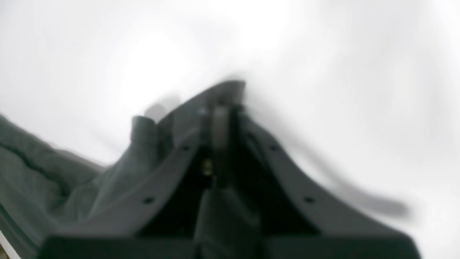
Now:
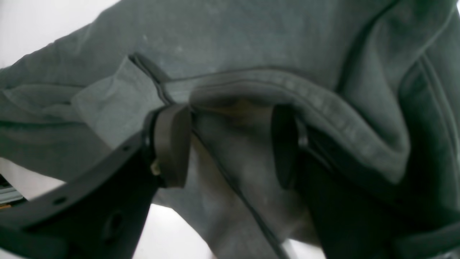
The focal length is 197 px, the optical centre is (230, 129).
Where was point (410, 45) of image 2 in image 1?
out of view
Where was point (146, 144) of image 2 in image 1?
on the gripper
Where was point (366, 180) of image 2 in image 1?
on the gripper
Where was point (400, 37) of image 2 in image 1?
out of view
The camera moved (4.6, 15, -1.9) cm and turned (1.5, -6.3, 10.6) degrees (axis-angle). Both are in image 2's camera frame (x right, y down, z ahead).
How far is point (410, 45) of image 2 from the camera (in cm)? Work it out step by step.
In image 1: out of view, so can't triangulate
Estimated depth ≈ 7.9 cm
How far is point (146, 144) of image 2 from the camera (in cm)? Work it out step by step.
In image 1: it moves with the camera, so can't triangulate
Estimated depth ≈ 8.0 cm
